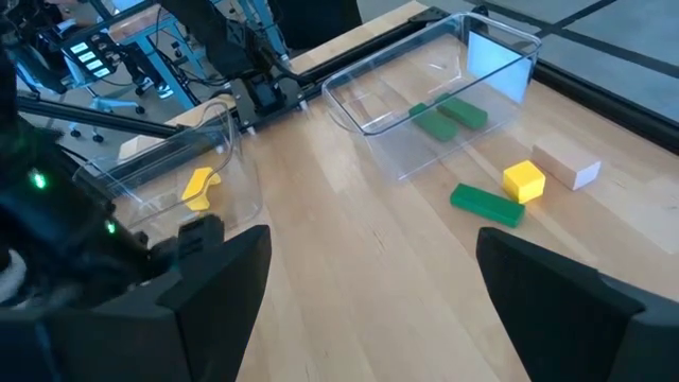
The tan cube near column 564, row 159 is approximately four centimetres in width.
